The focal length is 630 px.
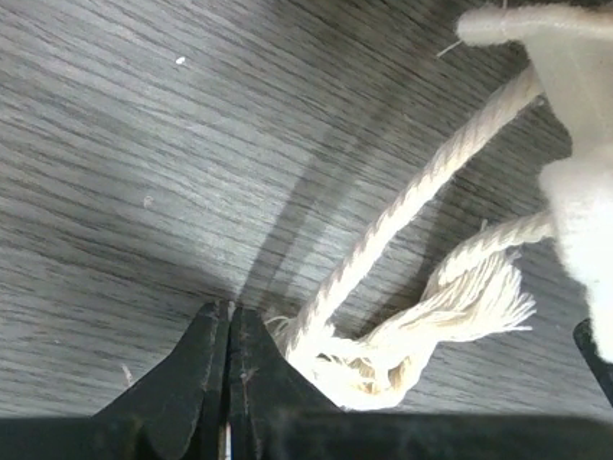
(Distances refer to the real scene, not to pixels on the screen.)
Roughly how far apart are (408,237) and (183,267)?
0.06 metres

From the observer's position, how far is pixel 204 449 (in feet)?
0.23

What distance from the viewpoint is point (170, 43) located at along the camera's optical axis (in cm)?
12.6

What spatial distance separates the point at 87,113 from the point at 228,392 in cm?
6.5

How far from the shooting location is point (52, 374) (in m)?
0.13

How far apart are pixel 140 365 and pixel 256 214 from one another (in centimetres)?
4.5

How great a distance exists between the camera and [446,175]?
0.469 feet

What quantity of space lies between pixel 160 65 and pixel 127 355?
66mm

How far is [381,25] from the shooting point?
14.8cm

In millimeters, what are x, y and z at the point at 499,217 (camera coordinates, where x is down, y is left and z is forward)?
(-4, -54, 183)

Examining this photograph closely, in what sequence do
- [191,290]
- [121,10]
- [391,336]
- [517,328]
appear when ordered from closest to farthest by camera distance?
[121,10]
[191,290]
[391,336]
[517,328]

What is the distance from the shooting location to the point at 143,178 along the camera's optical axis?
13.2 centimetres

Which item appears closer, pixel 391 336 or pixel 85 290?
pixel 85 290

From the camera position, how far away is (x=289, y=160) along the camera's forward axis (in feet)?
0.48

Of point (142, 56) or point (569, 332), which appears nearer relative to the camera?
point (142, 56)

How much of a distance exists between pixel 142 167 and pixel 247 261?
0.04m

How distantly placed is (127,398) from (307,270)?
7.7 cm

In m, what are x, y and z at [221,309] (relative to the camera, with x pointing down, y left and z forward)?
(0.018, 0.020, 0.140)

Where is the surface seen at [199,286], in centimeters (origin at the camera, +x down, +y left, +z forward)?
(1.3, 2.6, 14.5)

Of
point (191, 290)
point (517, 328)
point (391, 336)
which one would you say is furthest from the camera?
point (517, 328)

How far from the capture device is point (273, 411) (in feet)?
0.27

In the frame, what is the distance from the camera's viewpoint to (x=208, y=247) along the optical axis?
144mm

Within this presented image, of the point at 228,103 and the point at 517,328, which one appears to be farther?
the point at 517,328
